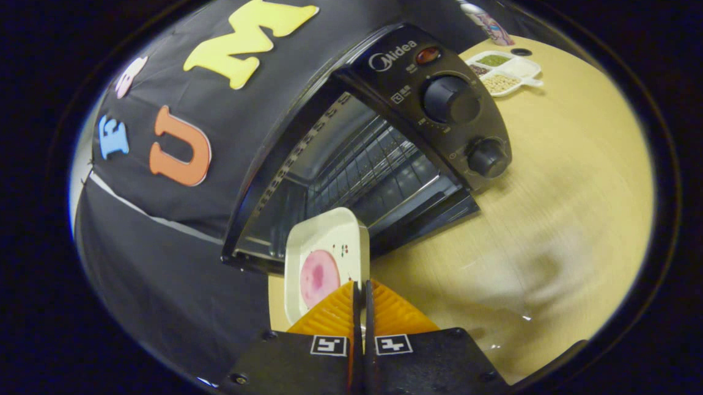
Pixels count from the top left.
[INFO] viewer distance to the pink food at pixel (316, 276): 19.2 cm.
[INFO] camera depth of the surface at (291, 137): 11.5 cm.
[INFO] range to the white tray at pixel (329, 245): 19.5 cm.
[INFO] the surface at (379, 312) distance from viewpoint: 9.4 cm.
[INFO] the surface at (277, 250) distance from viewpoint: 28.0 cm.
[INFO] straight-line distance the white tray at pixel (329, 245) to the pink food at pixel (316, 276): 4.2 cm.
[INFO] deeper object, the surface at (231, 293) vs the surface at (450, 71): The surface at (231, 293).
